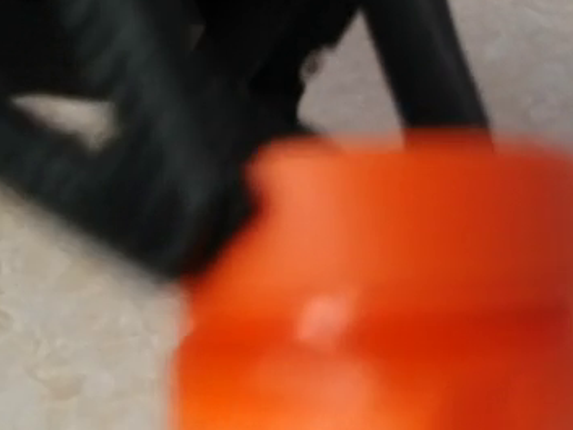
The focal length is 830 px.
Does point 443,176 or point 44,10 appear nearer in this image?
point 443,176

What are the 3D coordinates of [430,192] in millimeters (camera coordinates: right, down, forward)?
(14, -2, 78)

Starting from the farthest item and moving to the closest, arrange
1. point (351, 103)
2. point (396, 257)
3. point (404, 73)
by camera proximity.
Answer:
1. point (351, 103)
2. point (404, 73)
3. point (396, 257)

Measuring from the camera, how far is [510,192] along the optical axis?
8.0 cm

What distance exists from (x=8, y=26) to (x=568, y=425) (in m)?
0.108

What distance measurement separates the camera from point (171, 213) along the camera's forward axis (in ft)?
0.269

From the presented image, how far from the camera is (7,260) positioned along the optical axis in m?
0.447

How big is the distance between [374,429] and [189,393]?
0.022 m

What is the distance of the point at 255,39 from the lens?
160 mm

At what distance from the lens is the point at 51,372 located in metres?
0.388

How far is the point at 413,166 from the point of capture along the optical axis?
0.257 feet

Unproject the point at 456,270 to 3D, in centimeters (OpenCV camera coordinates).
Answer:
(1.6, 0.5, 7.7)

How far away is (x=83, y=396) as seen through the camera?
0.376m

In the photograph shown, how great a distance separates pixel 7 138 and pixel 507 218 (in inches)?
2.30

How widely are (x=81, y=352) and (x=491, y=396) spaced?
1.123ft

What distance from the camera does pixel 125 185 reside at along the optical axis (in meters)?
0.086

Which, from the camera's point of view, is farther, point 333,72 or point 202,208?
point 333,72

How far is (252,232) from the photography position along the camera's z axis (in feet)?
0.264

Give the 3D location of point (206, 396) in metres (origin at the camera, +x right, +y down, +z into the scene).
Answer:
(-0.008, 0.019, 0.084)

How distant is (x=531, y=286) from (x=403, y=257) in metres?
0.014

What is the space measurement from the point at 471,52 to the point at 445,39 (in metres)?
0.386

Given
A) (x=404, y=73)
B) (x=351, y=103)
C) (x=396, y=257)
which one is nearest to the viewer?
(x=396, y=257)

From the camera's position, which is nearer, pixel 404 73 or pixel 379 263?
pixel 379 263
